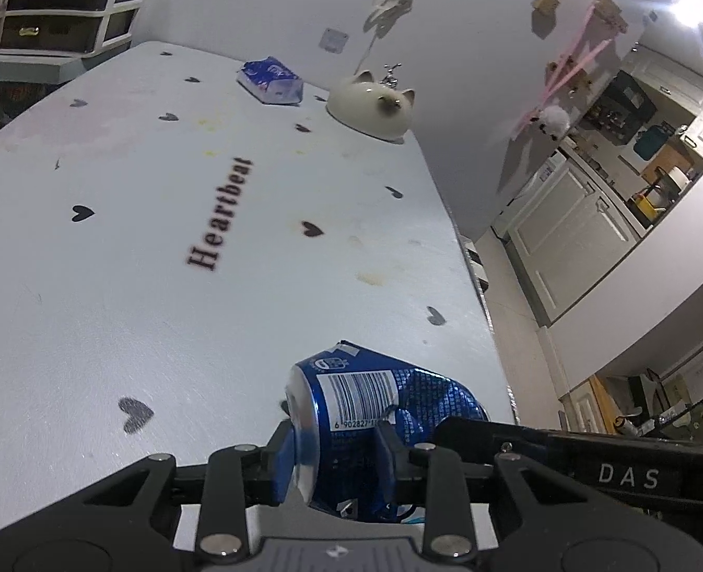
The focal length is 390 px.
Using depth, how far is the spot at pixel (604, 160) from the spot at pixel (84, 300)?
3343 millimetres
please estimate depth for the spot at pixel (313, 264)
404 millimetres
Tell me the distance from the viewpoint to the spot at pixel (646, 210).
1664 millimetres
Let me know the depth of the spot at pixel (84, 300).
254 millimetres
What depth would a depth sensor at the camera report for the spot at pixel (386, 104)?
717 millimetres
farther from camera: the spot at pixel (604, 160) than the spot at pixel (327, 376)? Answer yes or no.
Yes
Let me know the depth of the spot at pixel (50, 340).
218 millimetres
